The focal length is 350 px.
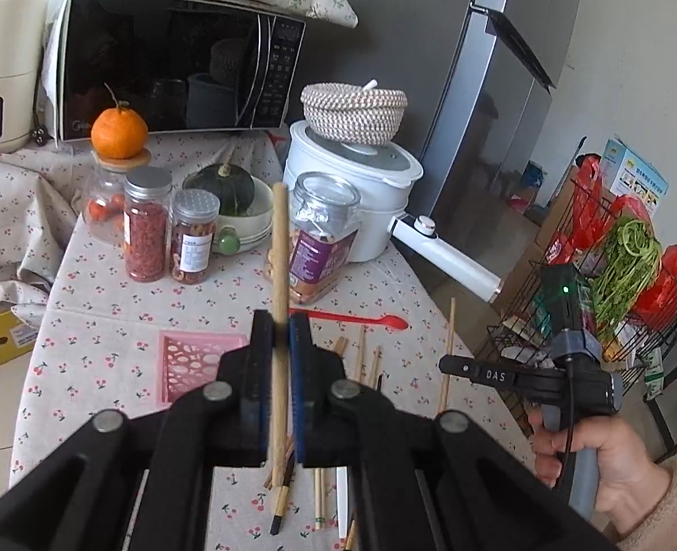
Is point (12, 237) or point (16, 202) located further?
point (12, 237)

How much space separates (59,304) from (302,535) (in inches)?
14.76

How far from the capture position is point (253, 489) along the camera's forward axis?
28.0 cm

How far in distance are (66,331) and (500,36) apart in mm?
853

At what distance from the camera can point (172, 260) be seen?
1.410 feet

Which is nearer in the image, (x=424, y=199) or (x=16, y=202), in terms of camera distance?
(x=16, y=202)

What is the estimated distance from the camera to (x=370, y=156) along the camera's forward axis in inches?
21.50

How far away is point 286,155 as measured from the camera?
82.7 centimetres

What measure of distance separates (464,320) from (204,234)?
0.955 metres

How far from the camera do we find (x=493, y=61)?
0.534m

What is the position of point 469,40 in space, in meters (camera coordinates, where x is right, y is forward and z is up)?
(0.273, 0.531, 0.430)

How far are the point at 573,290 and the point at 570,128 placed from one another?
8.952 ft

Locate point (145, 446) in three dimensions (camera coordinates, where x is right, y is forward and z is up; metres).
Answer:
(-0.039, 0.060, -0.038)

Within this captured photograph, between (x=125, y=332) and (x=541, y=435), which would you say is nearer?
(x=541, y=435)

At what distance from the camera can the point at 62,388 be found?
26.6 centimetres

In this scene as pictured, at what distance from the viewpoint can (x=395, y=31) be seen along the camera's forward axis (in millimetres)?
623

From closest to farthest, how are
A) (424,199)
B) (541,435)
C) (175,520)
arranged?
(175,520), (541,435), (424,199)

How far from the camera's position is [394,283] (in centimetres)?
61.0

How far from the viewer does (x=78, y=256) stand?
39.8 centimetres

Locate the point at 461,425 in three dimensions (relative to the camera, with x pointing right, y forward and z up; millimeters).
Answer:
(28, 71, -34)

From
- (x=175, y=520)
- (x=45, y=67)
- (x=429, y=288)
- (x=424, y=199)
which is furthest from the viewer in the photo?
(x=429, y=288)

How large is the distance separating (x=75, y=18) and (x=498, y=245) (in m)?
1.983

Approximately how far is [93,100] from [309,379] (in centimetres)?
55.2
